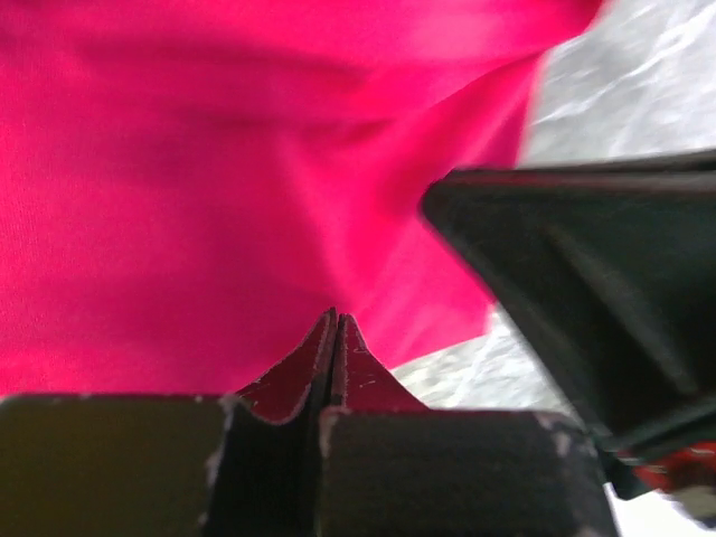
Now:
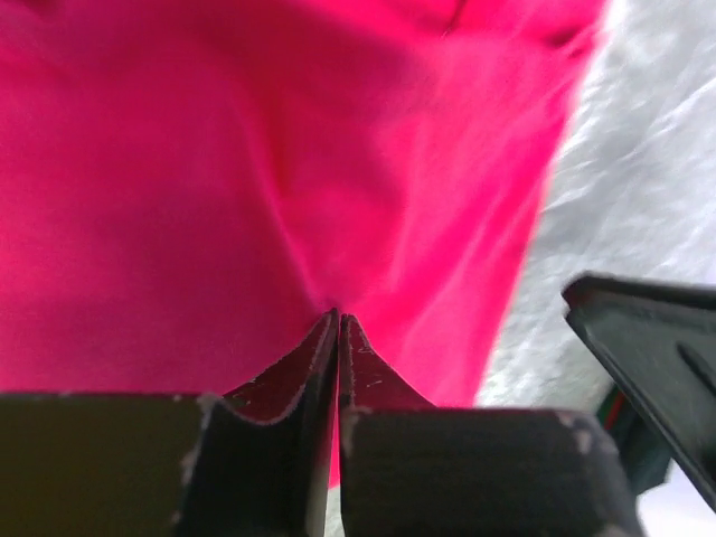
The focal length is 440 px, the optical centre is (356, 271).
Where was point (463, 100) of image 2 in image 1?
out of view
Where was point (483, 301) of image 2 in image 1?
hidden
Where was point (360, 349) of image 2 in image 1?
on the gripper
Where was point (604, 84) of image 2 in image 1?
out of view
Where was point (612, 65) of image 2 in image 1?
out of view
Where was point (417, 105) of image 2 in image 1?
out of view
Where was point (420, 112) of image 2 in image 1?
out of view
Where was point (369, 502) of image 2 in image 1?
on the gripper
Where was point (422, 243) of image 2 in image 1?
[394, 129]
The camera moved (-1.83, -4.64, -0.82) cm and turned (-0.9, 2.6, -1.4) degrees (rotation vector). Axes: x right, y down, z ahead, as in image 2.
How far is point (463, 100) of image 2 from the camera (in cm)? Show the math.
In image 1: out of view, so can't triangulate
Depth by eye ≈ 16.4 cm
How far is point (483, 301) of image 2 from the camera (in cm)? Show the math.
In image 1: hidden, so can't triangulate
Depth by eye ≈ 23.1 cm
